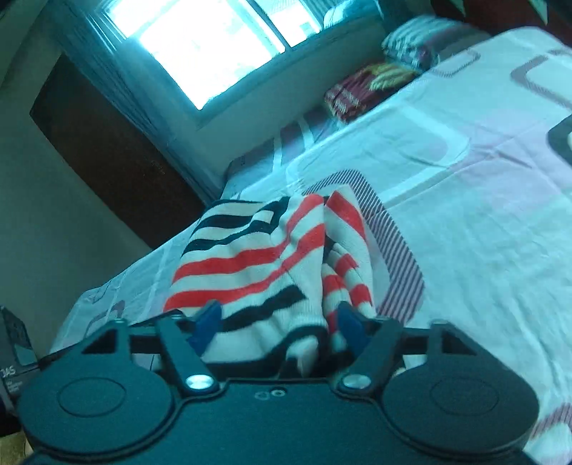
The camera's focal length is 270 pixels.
[request] Depth reading at the point at <185, 190> (cm)?
[reply] 211 cm.
[request] Give an estimate of the distance between the point at <185, 190> and the dark door at <107, 153>. (in cm)
[reply] 83 cm.
[request] Please report the distance between the lens and the point at <143, 197>. (in cm)
[reply] 215 cm.
[request] How far off is the point at <425, 121> from the point at <256, 61> (cm)?
[reply] 189 cm.
[request] Hey, which is nearer the camera, the point at <425, 121> or the point at <256, 61>?
[reply] The point at <425, 121>.
[request] What's the range from the camera to the dark door at <107, 153> (cm)?
[reply] 186 cm.
[request] depth of the point at <104, 222>
(in cm)
[reply] 212 cm.
